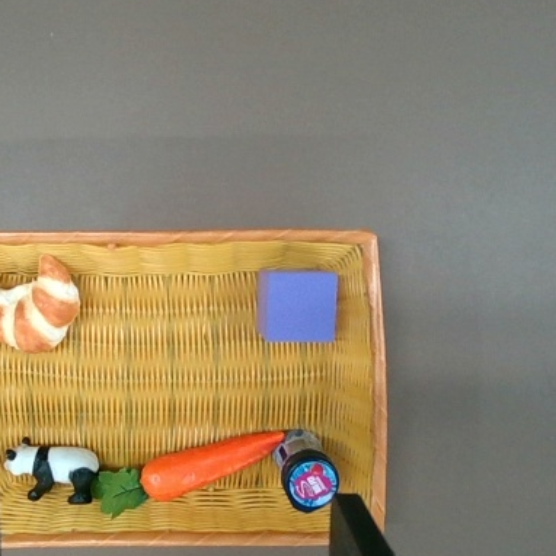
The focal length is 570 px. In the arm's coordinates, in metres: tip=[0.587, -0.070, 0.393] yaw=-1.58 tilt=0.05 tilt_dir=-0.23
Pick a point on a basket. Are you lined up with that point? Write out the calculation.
Basket: at (163, 366)
Spot straight below the gripper: (186, 360)
Offset right in the picture ≈ -0.022 m
Offset up in the picture ≈ -0.005 m
Picture right, in the arm's axes = (cos(yaw), sin(yaw)) = (cos(-1.58), sin(-1.58)) = (-0.009, -1.000)
Picture up, in the arm's axes = (-sin(yaw), cos(yaw)) = (1.000, -0.009)
Move = offset right × picture right + offset up × picture up = -0.022 × (-0.009, -1.000) + (-0.005) × (1.000, -0.009) = (-0.005, 0.022) m
Goal = tip + move = (0.587, -0.070) + (-0.005, 0.022) = (0.582, -0.048) m
Length of the move = √((-0.005)² + 0.022²) = 0.023 m
Lined up (within 0.02 m)? 0.023 ≥ 0.02, so no
